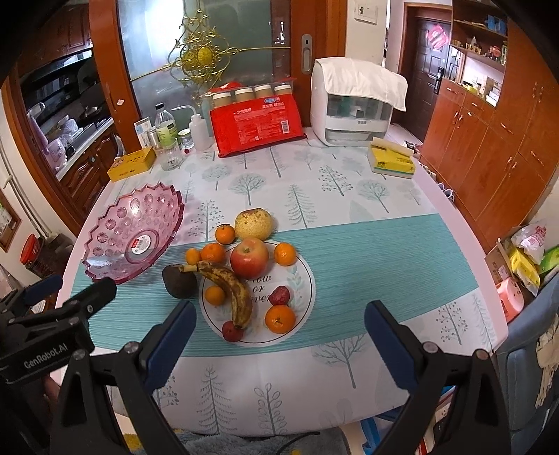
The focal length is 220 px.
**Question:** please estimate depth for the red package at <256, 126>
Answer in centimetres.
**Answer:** 57.9

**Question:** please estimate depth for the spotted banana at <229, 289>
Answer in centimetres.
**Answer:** 33.1

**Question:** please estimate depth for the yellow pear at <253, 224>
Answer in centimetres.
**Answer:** 38.2

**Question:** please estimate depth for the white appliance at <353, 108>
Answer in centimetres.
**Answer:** 53.6

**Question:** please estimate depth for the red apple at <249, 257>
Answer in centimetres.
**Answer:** 33.8

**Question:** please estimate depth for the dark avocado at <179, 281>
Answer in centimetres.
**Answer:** 31.4

